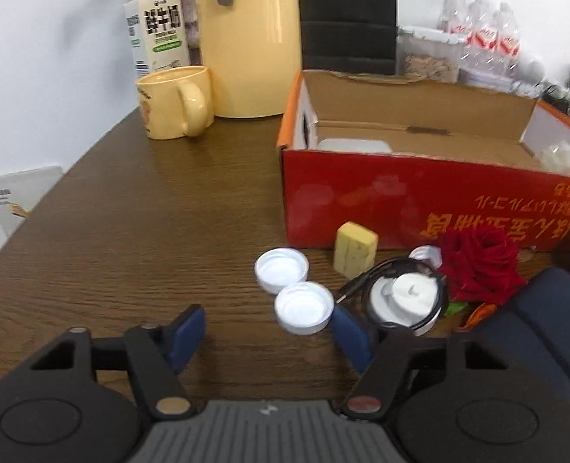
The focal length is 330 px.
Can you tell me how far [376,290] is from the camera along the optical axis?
0.168 m

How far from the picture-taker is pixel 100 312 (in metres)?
0.176

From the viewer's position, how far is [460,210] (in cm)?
18.0

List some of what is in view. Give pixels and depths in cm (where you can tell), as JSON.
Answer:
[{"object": "black cable", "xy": [441, 296]}, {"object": "yellow block", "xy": [355, 248], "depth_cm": 17.6}, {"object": "dark blue pouch", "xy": [543, 327], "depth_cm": 11.9}, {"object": "yellow mug", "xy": [176, 102], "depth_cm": 34.5}]

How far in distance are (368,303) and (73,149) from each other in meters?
0.843

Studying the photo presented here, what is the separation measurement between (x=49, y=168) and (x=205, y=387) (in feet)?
2.929

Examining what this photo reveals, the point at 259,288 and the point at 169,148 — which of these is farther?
the point at 169,148

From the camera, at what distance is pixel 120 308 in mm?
179

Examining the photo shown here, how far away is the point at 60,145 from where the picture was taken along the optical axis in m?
0.696

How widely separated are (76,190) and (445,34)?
0.576 meters

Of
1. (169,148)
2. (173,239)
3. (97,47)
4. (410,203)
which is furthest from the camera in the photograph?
(97,47)

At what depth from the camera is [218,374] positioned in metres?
0.147

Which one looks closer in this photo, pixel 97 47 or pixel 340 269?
pixel 340 269

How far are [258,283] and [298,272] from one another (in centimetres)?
2.6

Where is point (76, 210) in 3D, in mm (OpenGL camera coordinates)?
(-198, 21, -267)

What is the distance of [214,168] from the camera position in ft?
1.016

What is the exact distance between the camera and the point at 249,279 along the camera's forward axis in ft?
0.644

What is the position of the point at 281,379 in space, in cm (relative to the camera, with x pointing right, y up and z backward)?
(-0.1, -7.1, -14.5)
